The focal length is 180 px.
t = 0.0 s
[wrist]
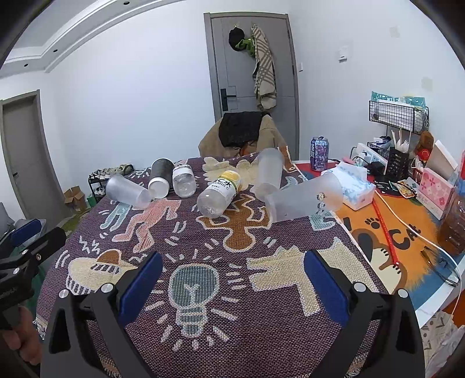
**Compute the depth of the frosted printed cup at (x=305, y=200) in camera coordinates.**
32.8 centimetres.

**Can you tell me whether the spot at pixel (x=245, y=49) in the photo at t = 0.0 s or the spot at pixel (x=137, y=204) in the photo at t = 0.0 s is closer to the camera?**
The spot at pixel (x=137, y=204) in the photo at t = 0.0 s.

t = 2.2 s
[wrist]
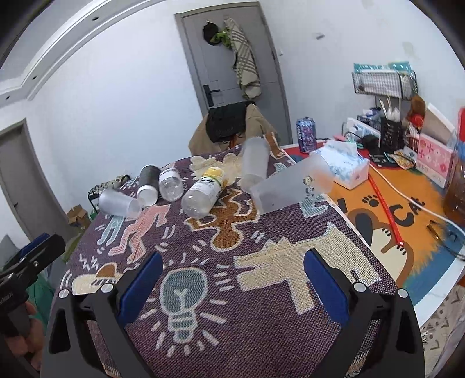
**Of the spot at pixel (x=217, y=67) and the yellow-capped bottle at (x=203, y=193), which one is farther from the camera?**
The spot at pixel (x=217, y=67).

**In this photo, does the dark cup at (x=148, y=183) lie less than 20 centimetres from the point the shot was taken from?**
No.

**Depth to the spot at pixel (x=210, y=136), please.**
110.8 centimetres.

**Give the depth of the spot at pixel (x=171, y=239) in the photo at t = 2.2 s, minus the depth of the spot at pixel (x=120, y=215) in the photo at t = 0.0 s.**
-9.3 centimetres.

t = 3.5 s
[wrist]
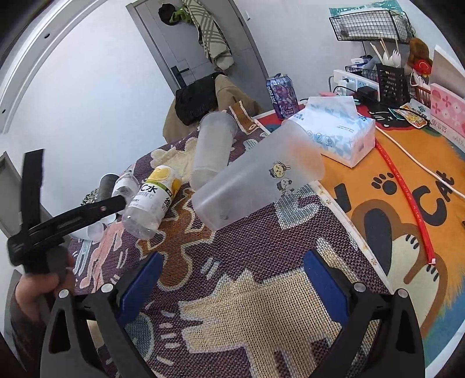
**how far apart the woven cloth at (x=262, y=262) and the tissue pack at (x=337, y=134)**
19.8 centimetres.

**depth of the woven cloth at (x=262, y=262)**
17.8 centimetres.

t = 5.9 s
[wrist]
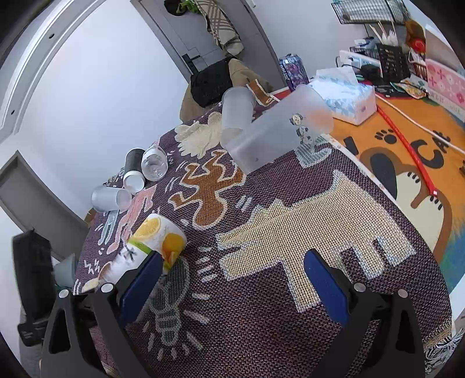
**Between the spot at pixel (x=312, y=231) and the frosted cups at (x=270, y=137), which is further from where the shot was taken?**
The frosted cups at (x=270, y=137).

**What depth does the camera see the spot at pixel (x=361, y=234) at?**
13.5 centimetres.

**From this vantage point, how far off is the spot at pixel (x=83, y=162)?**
166.5 centimetres.

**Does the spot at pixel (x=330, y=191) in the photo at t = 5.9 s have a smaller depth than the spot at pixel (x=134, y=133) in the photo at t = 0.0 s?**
Yes.

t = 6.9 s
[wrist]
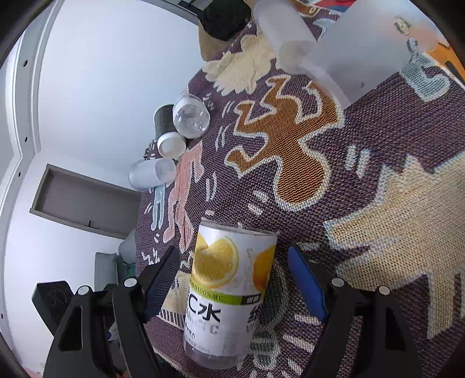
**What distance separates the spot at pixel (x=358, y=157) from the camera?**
11.3 centimetres.

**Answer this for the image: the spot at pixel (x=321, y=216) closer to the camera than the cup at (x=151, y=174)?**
Yes.

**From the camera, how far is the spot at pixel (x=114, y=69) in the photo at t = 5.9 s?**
111.3 centimetres.

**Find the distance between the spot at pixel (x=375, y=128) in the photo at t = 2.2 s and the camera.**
48.1 centimetres.

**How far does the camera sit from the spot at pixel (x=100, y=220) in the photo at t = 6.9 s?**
205.8 centimetres.

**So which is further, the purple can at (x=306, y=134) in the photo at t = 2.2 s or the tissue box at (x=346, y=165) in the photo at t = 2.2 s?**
The purple can.

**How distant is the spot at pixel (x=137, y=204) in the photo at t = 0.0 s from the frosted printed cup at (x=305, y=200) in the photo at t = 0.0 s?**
41.7 centimetres.

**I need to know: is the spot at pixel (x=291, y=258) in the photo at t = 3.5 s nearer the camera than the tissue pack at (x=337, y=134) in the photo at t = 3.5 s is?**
Yes.

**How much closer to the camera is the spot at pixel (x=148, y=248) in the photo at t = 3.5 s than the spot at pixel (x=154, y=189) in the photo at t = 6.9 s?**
21.2 centimetres.

